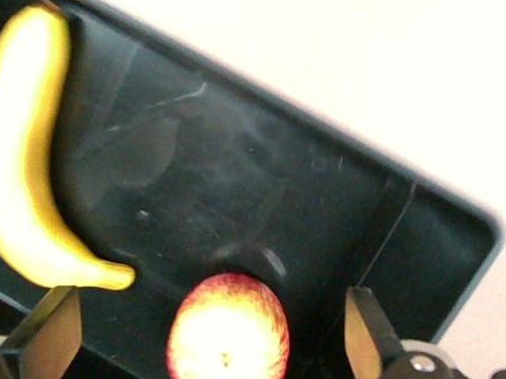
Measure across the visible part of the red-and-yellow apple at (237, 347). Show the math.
Real span ≈ 6.9 cm
Edge pixels: (170, 329), (288, 362)
Span in the image = √((288 - 170)² + (362 - 329)²) = 123 px
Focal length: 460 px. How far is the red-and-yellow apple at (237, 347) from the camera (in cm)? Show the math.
Depth = focal length × real span / span in the image = 460 × 6.9 / 123 = 25.8 cm
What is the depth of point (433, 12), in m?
0.27
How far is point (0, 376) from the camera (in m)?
0.10
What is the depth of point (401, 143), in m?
0.28
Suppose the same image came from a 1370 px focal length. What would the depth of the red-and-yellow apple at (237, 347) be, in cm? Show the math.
Depth = focal length × real span / span in the image = 1370 × 6.9 / 123 = 76.9 cm
